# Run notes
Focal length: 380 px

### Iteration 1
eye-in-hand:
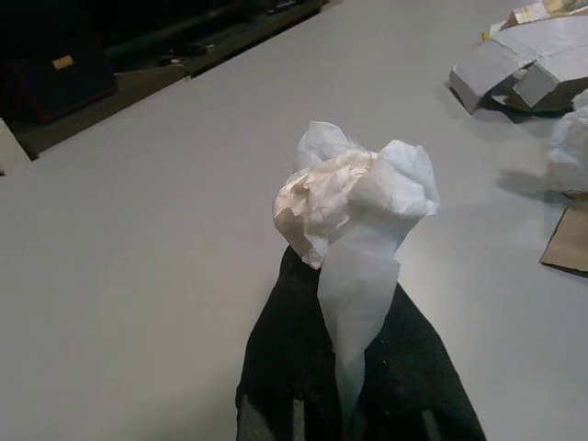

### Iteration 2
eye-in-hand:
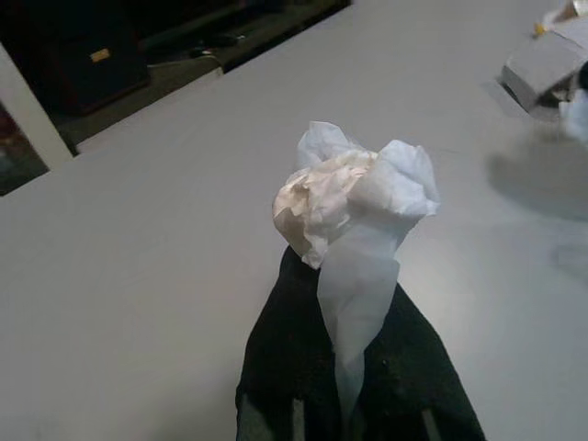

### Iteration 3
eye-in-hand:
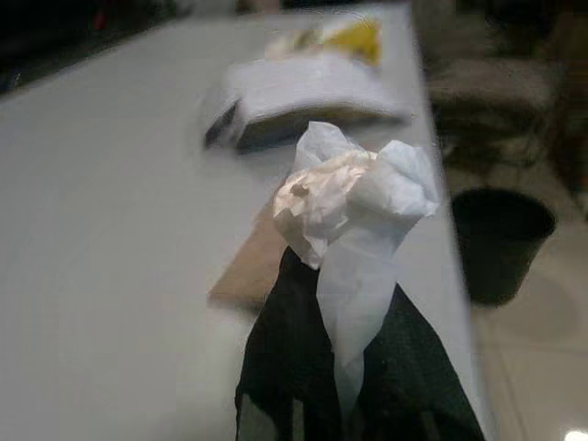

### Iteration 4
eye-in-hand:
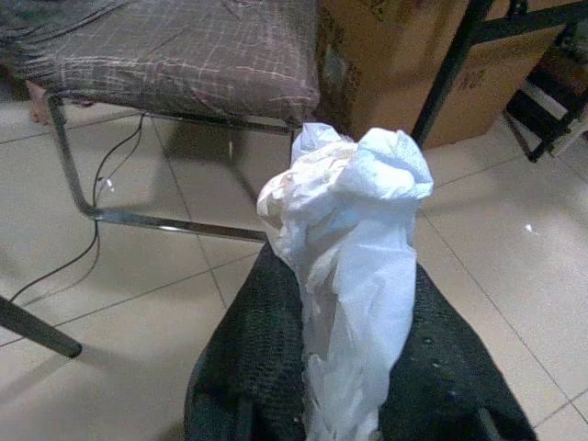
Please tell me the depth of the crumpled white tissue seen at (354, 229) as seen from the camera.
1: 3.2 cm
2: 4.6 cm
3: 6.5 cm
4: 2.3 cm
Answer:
3
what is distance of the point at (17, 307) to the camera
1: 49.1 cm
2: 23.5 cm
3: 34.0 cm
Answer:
1
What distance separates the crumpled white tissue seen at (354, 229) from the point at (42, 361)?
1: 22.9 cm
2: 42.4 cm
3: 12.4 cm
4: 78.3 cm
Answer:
4
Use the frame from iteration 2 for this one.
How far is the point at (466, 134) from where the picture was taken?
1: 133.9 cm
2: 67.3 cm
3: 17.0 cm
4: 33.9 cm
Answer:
4
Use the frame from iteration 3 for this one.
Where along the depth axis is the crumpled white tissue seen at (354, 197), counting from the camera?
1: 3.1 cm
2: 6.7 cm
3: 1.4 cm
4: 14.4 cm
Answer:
2
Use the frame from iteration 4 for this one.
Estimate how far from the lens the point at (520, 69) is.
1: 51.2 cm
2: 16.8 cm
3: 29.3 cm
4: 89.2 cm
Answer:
4
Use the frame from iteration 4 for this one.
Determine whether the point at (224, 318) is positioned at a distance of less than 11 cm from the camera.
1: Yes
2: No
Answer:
1
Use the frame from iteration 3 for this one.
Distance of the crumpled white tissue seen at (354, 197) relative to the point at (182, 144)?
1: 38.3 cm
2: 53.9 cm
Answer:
1
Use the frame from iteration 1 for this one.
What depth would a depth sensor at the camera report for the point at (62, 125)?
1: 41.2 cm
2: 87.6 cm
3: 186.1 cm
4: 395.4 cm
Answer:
2
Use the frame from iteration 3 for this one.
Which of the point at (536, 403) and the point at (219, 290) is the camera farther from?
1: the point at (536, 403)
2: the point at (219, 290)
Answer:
1
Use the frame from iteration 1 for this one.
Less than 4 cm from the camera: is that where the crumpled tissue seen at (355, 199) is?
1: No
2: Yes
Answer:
1
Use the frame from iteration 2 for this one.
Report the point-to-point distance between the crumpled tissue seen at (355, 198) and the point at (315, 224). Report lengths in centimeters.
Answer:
0.9 cm.
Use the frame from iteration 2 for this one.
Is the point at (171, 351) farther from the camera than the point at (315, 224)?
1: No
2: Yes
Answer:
2
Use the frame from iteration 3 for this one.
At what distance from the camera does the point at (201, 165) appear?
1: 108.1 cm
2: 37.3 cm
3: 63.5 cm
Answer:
2
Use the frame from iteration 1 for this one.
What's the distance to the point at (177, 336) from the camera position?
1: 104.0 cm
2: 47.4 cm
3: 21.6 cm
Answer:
3
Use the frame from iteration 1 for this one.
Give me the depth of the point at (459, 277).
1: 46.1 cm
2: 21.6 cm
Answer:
2
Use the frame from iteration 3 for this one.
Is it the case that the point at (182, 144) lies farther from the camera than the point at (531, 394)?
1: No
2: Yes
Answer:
1
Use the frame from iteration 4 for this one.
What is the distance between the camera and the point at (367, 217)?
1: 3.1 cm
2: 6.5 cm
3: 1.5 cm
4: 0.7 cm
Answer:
2
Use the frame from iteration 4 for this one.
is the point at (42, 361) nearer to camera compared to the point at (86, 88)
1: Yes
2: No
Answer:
2
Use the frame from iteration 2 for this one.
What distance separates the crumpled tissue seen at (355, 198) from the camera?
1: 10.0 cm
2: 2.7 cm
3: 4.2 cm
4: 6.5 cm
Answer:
4
